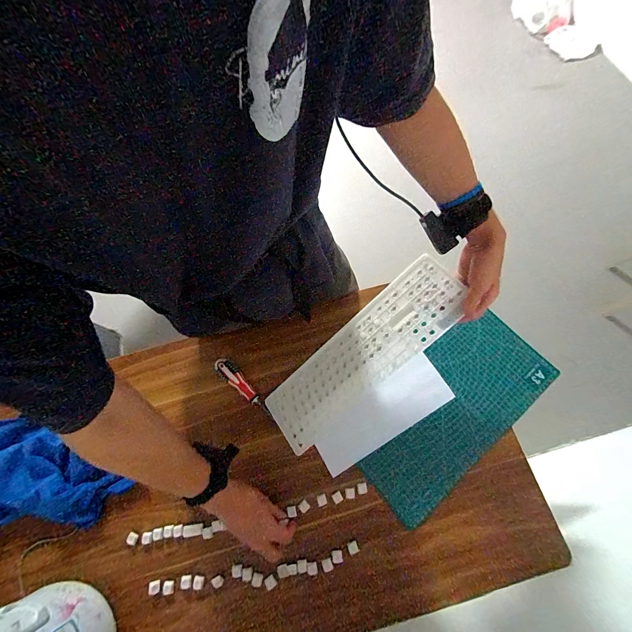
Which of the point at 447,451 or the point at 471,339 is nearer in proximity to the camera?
the point at 447,451

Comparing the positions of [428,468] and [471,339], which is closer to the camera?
[428,468]

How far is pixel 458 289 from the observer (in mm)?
532

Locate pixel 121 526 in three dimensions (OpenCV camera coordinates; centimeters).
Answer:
(-36.9, 40.0, 58.0)

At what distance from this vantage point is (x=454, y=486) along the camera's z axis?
1.880 feet

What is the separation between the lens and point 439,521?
57.0 cm

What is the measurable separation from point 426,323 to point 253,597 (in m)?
0.576

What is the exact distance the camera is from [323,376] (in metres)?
0.594

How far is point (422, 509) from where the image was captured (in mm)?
567

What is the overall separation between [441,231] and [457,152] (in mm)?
113

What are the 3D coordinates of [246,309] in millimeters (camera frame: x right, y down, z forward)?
(-117, -11, 517)

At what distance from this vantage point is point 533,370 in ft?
2.096

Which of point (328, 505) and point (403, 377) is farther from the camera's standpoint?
point (403, 377)

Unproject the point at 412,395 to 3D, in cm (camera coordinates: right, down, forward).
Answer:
(20.2, 16.7, 63.8)

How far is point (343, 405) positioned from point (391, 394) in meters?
0.130

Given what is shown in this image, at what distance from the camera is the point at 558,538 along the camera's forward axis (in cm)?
53.4

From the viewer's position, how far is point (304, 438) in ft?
1.934

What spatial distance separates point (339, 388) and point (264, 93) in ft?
1.559

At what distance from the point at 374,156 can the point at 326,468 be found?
22.17 inches

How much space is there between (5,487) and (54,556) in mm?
160

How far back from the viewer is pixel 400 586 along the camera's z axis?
52.3cm
